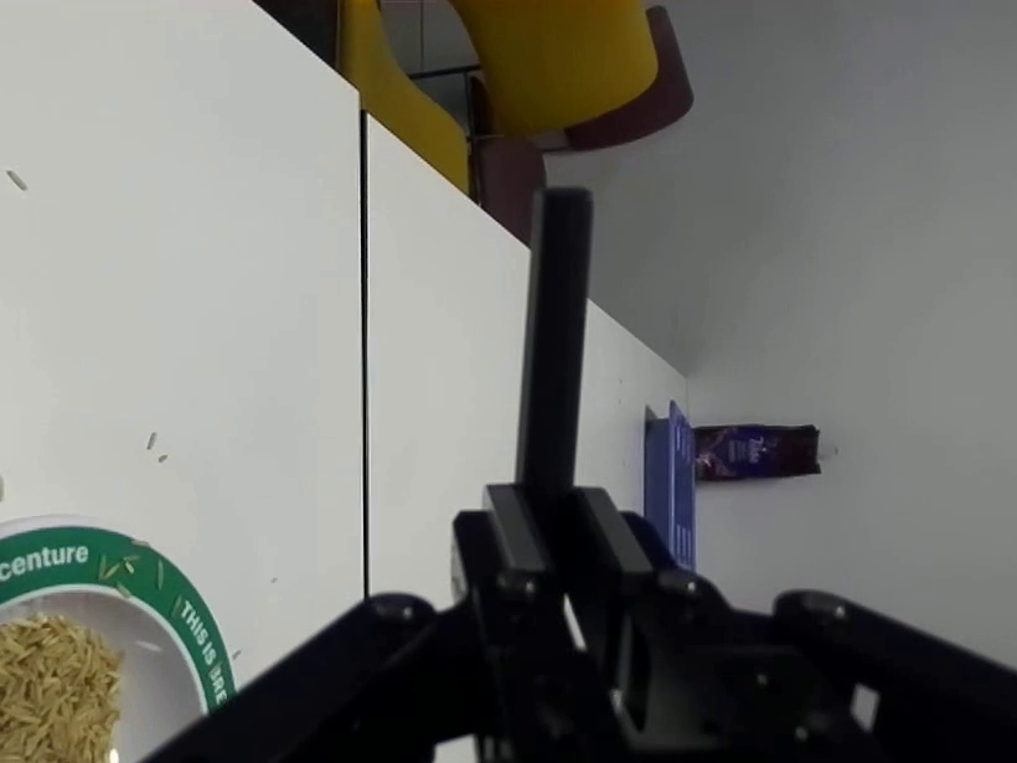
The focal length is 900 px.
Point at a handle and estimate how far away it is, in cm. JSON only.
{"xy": [557, 341], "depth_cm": 16.1}
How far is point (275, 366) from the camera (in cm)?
43.4
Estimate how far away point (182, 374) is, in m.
0.37
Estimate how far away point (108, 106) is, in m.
0.33
